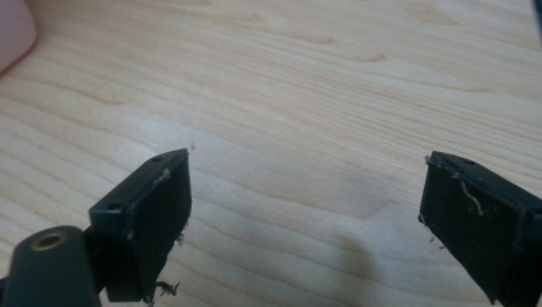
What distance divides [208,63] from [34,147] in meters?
0.089

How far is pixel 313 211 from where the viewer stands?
0.407ft

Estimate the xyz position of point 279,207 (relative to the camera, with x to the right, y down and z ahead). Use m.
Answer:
(0.003, 0.022, 0.123)

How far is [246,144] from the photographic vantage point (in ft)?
0.453

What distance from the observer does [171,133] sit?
0.137m

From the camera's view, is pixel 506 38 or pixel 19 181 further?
pixel 506 38

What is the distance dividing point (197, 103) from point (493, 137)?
15.8cm

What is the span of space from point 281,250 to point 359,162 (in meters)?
0.056

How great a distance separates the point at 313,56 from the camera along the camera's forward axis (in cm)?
17.5

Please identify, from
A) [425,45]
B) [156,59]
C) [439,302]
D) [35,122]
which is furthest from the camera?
[425,45]

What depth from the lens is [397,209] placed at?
128 millimetres

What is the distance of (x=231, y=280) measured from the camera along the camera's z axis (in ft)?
0.351

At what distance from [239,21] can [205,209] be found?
125 mm

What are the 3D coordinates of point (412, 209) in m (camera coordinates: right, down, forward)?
(0.062, 0.025, 0.129)

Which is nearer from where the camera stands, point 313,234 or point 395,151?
point 313,234

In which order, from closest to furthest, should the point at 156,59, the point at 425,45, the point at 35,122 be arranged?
1. the point at 35,122
2. the point at 156,59
3. the point at 425,45

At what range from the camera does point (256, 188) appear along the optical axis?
12.7 cm

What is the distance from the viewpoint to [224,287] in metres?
0.106

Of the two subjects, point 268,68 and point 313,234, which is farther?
point 268,68

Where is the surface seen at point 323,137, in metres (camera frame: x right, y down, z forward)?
(0.026, -0.008, 0.144)

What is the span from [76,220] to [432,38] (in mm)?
227

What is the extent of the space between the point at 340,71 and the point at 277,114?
51 mm

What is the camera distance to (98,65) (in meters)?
0.154
